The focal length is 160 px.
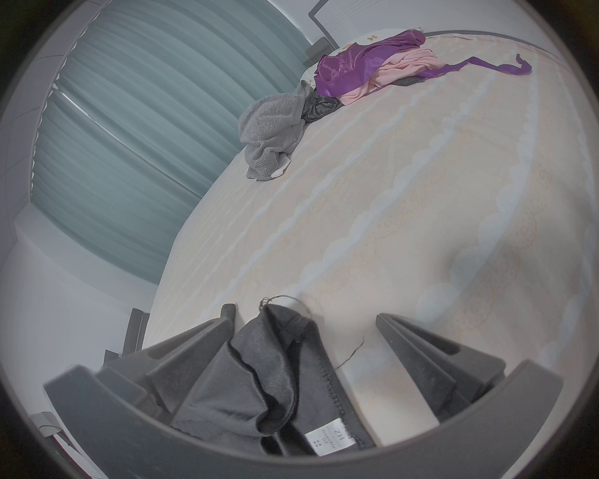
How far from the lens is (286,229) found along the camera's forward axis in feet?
0.601

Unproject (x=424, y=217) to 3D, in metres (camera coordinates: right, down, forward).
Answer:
(0.084, -0.016, 0.092)

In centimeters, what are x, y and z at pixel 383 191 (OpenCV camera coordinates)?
(7.1, -4.1, 12.3)

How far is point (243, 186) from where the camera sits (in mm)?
393

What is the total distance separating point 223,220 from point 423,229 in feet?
1.262

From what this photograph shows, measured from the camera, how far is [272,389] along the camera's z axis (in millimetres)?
88

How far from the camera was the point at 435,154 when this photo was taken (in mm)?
101

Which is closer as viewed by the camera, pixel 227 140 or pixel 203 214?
pixel 203 214

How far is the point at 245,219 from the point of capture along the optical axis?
0.909ft

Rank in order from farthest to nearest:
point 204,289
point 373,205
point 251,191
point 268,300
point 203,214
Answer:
point 203,214 → point 251,191 → point 204,289 → point 268,300 → point 373,205

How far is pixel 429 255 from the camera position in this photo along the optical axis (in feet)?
0.264

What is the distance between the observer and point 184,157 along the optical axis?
1.137 m

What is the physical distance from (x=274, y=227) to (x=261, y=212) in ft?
0.198

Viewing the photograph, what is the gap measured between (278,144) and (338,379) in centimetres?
34.3

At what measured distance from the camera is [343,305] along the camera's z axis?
0.336 ft

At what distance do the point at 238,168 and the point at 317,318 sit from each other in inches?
26.83

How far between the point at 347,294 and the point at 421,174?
0.363ft

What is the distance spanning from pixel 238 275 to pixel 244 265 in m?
0.016

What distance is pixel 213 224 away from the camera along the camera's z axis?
42.1 cm

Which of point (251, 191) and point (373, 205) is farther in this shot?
point (251, 191)

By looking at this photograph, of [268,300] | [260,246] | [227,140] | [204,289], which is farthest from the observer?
[227,140]

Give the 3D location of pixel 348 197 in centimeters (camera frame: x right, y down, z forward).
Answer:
(4.6, -4.0, 14.6)

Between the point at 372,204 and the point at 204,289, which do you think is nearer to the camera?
the point at 372,204
